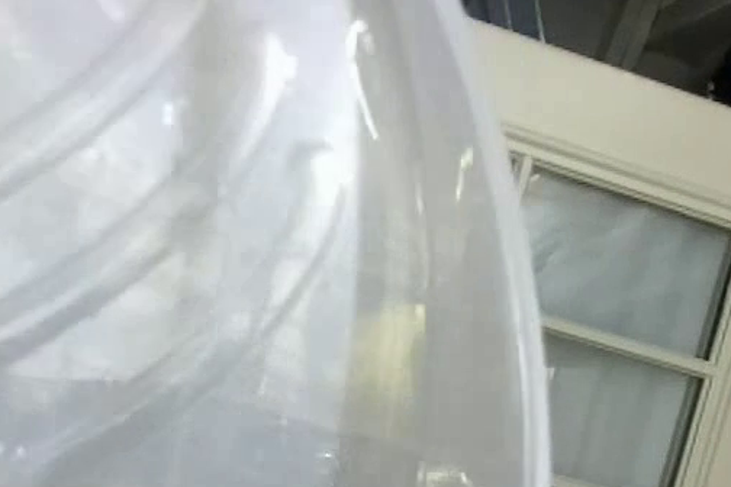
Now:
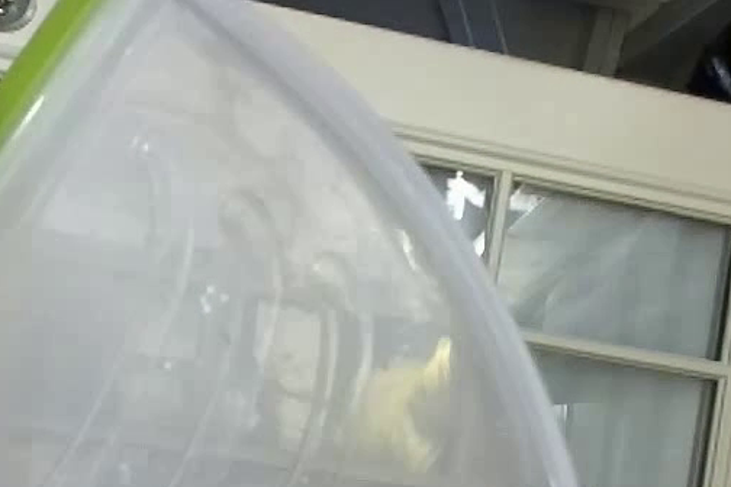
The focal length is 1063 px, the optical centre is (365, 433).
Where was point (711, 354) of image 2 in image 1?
[700, 353]
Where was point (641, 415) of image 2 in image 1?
[625, 403]
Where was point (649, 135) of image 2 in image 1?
[668, 136]
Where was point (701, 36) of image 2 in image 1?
out of view
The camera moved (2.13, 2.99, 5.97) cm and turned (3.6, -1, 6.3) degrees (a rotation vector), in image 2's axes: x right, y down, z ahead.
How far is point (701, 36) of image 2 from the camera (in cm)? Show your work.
Same point in image 1: out of view, so can't triangulate
Estimated depth ~ 237.5 cm
